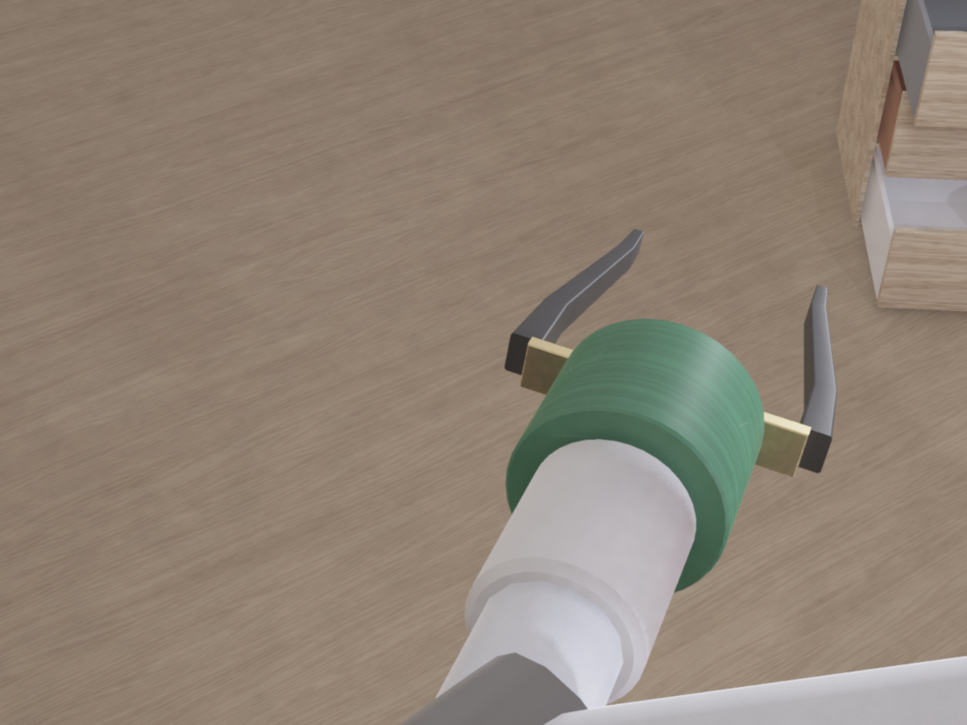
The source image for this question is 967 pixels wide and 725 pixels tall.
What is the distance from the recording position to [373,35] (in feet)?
10.11

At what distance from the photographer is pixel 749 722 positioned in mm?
370

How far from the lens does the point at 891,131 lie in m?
2.44

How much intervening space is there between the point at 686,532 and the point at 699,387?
5.2 cm

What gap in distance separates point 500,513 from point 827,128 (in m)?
1.12

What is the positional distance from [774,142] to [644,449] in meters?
2.40

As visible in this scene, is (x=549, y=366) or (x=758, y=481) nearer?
(x=549, y=366)

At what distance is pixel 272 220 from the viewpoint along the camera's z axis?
2.64m

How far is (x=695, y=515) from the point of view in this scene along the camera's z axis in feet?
1.67

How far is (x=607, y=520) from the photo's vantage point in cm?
47.1

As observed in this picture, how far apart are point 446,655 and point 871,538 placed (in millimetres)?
605

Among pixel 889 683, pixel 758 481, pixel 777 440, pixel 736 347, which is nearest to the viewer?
pixel 889 683

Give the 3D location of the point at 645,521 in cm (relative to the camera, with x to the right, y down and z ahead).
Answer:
(4.9, 4.8, 47.9)

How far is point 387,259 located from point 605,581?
7.005ft

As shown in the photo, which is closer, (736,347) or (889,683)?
(889,683)

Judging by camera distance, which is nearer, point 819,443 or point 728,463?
point 728,463

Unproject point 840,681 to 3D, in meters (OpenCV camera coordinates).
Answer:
(0.085, 0.075, 0.373)

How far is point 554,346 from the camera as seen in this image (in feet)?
1.90

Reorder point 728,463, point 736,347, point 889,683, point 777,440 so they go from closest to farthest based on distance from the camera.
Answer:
point 889,683 → point 728,463 → point 777,440 → point 736,347

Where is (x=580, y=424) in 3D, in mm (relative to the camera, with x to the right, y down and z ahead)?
(31, 20, 510)

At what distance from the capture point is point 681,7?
317.4 cm

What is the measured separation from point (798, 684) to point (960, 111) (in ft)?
6.64

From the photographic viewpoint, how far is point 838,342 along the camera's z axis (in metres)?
2.43
